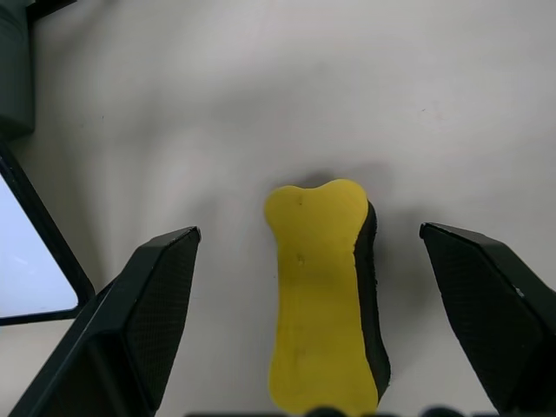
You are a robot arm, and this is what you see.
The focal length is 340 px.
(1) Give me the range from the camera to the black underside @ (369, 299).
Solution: 10.7cm
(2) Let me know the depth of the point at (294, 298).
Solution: 10.5cm
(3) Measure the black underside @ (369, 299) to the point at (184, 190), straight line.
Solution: 8.7cm
